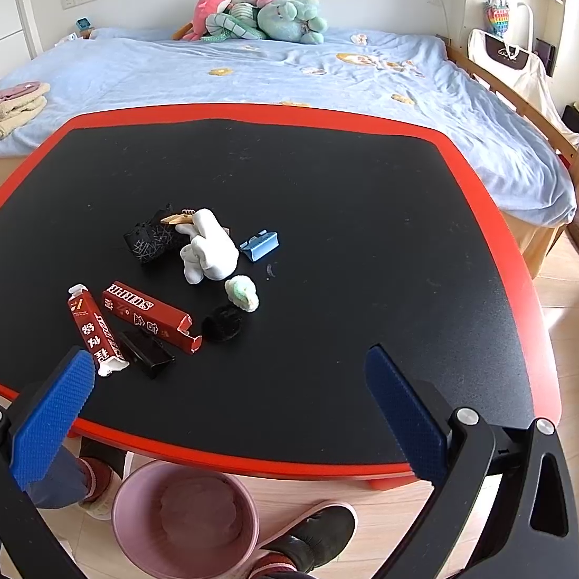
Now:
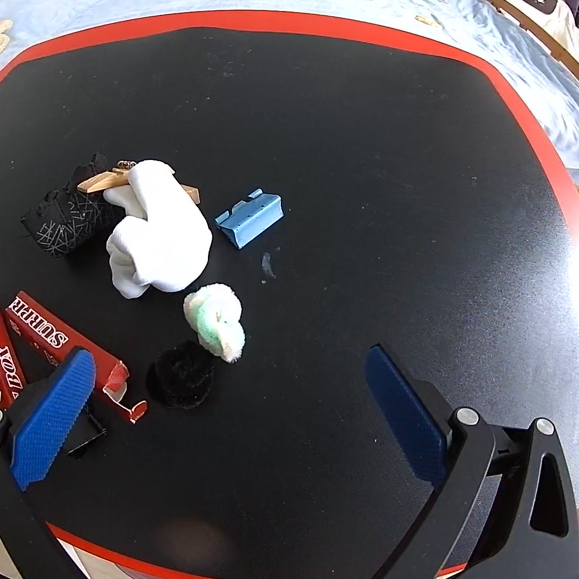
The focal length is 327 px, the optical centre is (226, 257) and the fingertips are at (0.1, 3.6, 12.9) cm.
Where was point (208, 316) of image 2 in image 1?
[240, 288]
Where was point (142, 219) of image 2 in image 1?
[204, 238]
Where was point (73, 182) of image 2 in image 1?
[155, 219]
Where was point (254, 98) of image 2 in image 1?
[262, 175]
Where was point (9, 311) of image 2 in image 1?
[106, 292]
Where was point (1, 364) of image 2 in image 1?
[99, 324]
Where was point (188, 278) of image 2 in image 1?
[227, 273]
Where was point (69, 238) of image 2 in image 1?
[152, 251]
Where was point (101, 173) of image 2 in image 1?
[173, 215]
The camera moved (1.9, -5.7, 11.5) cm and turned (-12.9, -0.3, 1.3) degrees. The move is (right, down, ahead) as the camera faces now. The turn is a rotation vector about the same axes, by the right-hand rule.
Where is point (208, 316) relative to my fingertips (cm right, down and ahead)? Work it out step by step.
In image 1: (240, 288)
Lens distortion: small
Without the rotation = (240, 288) rotated by (12.9, 0.3, -1.3) degrees = (242, 214)
Parallax in y = 214 − 316 = -102 px
Pixels from centre = 214 − 257 = -43 px
Depth = (focal length × move down − pixels from centre × move ahead) / parallax = (327 × (-5.7) − (-43) × 11.5) / (-102) = (-1863.9 − (-494.5)) / (-102) = -1369.4 / (-102) = 13.4 cm
Right of the camera = (x − centre x) × depth / focal length = (208 − 226) × 13.4 / 327 = -0.7 cm
Down from the camera = (y − centre y) × depth / focal length = (316 − 257) × 13.4 / 327 = 2.4 cm
Offset = (right, down, depth) − fingertips = (-0.7, 2.4, 13.4) − (0.1, 3.6, 12.9) = (-0.8, -1.2, 0.5) cm
Between the fingers? maybe
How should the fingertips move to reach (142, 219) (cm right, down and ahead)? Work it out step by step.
In image 1: (204, 238)
Lens distortion: small
Without the rotation = (204, 238) rotated by (12.9, 0.3, -1.3) degrees = (204, 162)
Parallax in x = 204 − 142 = 62 px
Pixels from centre = 204 − 226 = -22 px
Depth = (focal length × move right − pixels from centre × move ahead) / parallax = (327 × 1.9 − (-22) × 11.5) / 62 = (621.3 − (-253)) / 62 = 874.3 / 62 = 14.1 cm
Right of the camera = (x − centre x) × depth / focal length = (142 − 226) × 14.1 / 327 = -3.6 cm
Down from the camera = (y − centre y) × depth / focal length = (219 − 257) × 14.1 / 327 = -1.6 cm
Offset = (right, down, depth) − fingertips = (-3.6, -1.6, 14.1) − (0.1, 3.6, 12.9) = (-3.7, -5.2, 1.2) cm
Between the fingers? no
